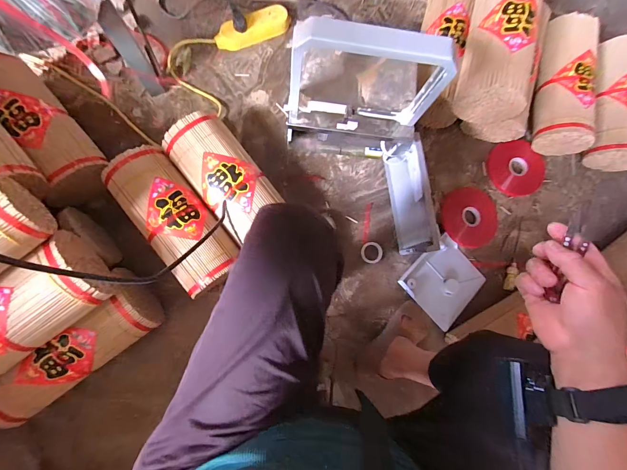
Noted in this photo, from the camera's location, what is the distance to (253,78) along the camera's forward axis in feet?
2.604

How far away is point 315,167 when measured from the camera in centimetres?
78.1

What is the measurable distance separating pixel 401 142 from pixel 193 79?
53.7 cm

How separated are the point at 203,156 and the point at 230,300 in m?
0.431

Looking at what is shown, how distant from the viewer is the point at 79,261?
0.555 m

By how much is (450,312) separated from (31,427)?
93.2cm

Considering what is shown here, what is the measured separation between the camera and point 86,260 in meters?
0.574

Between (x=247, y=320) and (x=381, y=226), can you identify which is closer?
(x=247, y=320)

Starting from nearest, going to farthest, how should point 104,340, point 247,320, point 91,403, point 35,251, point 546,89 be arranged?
point 247,320, point 35,251, point 104,340, point 91,403, point 546,89

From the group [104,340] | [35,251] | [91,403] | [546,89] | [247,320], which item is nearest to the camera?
[247,320]

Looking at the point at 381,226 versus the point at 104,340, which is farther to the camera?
the point at 381,226

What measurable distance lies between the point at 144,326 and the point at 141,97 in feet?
1.805

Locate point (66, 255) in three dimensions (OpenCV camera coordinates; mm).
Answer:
(-425, 35, 531)

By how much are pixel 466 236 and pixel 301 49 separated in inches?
23.67

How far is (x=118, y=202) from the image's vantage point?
63.4 centimetres

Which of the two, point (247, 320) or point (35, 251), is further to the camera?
point (35, 251)

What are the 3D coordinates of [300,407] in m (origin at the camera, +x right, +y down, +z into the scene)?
(-0.013, 0.175, 0.307)

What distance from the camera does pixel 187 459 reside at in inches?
11.24

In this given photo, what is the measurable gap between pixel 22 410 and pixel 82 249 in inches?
13.44

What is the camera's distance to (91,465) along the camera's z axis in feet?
2.184

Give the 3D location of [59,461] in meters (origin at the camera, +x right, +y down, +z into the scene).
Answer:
(-0.525, 0.470, 0.632)

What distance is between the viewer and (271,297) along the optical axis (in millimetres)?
287

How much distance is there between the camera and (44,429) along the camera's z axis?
2.047 ft
